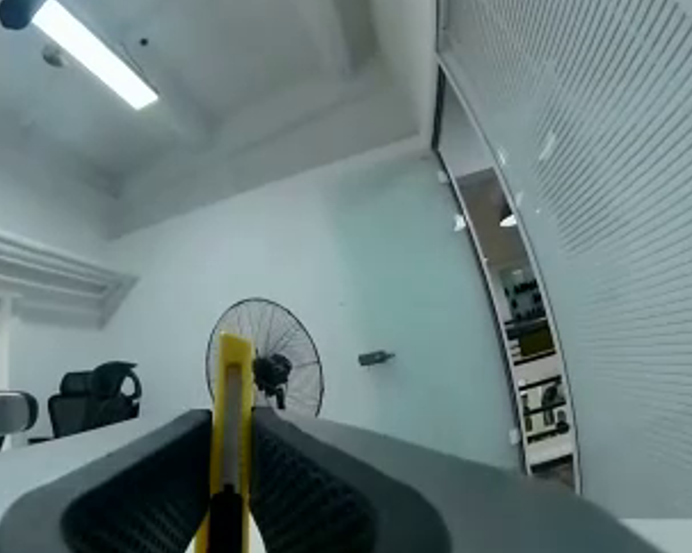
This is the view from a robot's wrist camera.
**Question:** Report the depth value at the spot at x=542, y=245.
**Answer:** 133 cm

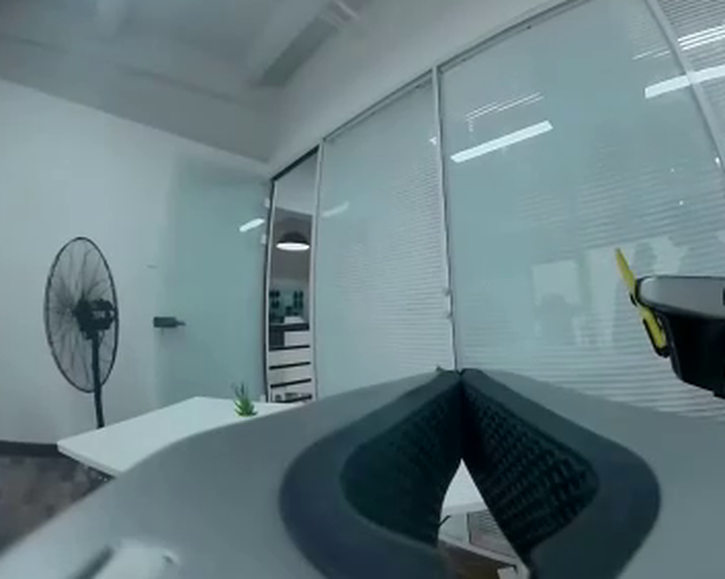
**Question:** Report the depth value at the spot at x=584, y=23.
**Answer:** 73 cm

